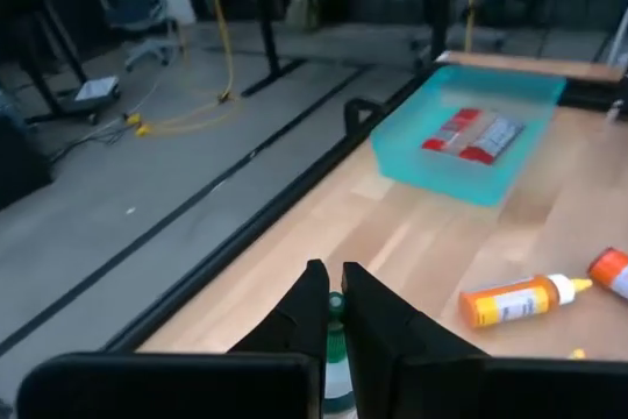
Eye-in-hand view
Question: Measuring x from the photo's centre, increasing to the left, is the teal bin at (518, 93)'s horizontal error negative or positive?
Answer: negative

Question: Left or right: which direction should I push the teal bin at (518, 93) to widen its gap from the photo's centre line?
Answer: right

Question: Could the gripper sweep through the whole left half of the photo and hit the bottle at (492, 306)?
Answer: no

